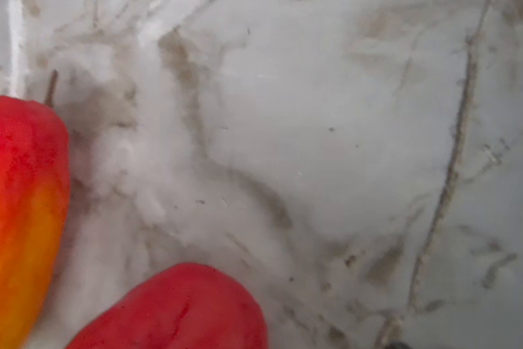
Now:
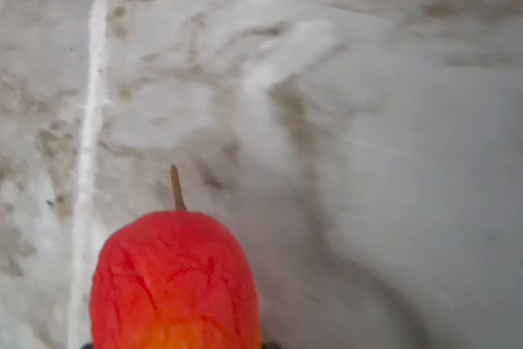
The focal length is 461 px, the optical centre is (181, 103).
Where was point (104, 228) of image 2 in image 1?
hidden
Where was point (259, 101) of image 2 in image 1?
[150, 51]
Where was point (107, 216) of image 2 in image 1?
hidden
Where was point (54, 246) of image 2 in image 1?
out of view
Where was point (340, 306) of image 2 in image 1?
[220, 203]
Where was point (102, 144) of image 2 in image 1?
hidden
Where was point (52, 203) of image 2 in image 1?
out of view
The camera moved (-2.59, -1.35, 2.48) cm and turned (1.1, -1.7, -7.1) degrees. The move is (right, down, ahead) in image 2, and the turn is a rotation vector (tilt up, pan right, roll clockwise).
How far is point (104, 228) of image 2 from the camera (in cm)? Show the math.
In image 1: hidden, so can't triangulate
Estimated depth ~ 13.1 cm
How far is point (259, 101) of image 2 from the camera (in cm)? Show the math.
In image 1: (150, 51)
Lens distortion: small
Corrected for the turn = (150, 51) rotated by (-1.1, 1.7, 7.1) degrees = (170, 57)
Parallax in x = 170 - 259 = -89 px
Pixels from centre = 170 - 181 = -11 px
Depth = (focal length * move right - pixels from centre * move ahead) / parallax = (461 * (-2.59) - (-11) * 2.48) / (-89) = (-1193.99 - (-27.28)) / (-89) = -1166.71 / (-89) = 13.1 cm
